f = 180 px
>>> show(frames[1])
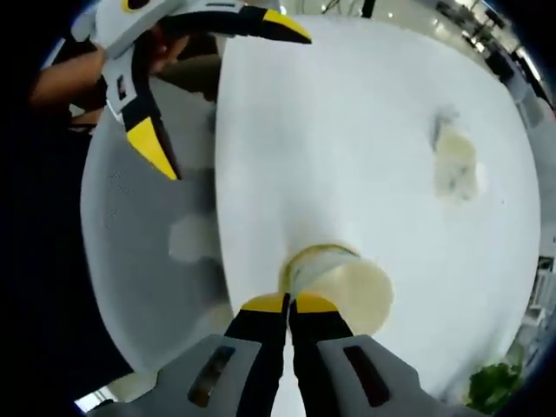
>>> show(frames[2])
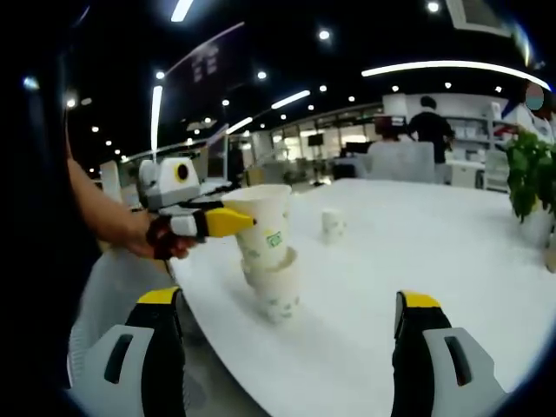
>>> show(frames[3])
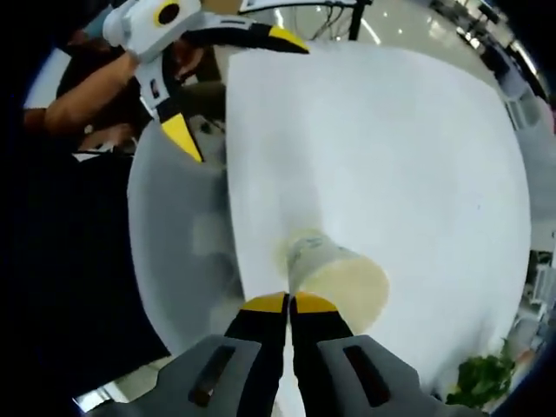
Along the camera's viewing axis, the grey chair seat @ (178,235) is 27 cm out.
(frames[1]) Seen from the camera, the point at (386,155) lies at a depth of 22 cm.
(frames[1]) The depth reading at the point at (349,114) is 23 cm.
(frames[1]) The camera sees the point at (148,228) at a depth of 18 cm.
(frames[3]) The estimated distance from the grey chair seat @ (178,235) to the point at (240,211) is 12 cm.
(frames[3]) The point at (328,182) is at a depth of 32 cm.
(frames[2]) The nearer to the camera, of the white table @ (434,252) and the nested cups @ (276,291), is the nested cups.
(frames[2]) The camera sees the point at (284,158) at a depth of 549 cm.
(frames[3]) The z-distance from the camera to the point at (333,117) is 32 cm.
